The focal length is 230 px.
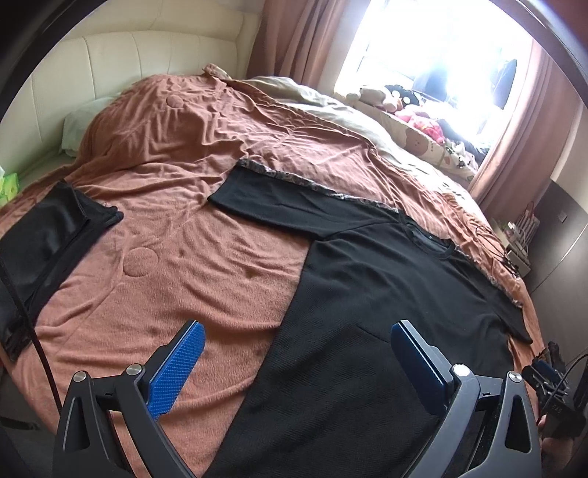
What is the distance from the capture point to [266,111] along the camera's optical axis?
0.748 m

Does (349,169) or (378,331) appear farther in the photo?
(349,169)

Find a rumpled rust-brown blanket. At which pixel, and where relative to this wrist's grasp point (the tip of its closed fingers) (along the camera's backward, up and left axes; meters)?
(176,205), offset (-0.226, 0.123, 0.211)

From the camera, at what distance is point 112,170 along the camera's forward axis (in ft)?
1.155

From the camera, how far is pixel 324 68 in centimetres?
115.8

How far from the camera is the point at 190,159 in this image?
0.470 m

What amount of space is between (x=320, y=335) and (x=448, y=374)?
20.7 centimetres

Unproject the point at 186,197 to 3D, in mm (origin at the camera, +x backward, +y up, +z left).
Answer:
(-378, 108, 204)

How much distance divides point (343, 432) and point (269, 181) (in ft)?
1.582

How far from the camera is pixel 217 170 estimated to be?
0.471 meters

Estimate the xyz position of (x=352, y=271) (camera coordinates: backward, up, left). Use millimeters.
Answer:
(-366, -27, -95)

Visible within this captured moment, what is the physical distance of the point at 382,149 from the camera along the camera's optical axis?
870 mm

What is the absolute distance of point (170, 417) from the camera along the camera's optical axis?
148 mm

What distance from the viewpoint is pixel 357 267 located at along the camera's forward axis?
377 millimetres

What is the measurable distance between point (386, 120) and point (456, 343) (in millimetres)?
1525

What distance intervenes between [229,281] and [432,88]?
6.746 ft

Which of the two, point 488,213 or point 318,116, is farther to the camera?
point 488,213

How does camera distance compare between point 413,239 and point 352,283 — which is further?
point 413,239
